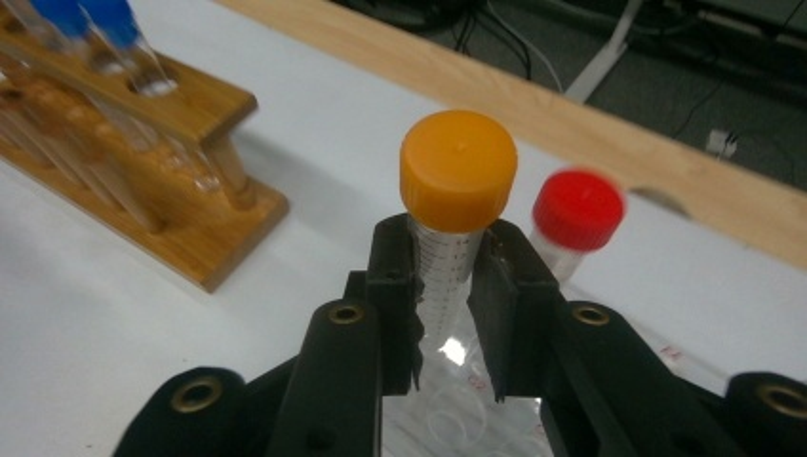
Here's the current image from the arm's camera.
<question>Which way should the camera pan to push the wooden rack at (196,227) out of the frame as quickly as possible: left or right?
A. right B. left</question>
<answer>A. right</answer>
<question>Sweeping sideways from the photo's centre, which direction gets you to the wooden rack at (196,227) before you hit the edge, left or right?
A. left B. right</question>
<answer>A. left</answer>
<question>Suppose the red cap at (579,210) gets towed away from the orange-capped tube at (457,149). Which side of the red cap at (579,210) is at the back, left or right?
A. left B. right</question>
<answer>A. left</answer>
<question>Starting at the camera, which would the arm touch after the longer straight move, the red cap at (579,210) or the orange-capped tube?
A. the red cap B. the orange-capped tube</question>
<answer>A. the red cap</answer>
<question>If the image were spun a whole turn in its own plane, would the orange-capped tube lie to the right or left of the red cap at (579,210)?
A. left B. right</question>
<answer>A. left</answer>
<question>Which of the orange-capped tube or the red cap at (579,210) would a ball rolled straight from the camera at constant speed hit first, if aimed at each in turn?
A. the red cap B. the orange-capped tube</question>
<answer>B. the orange-capped tube</answer>
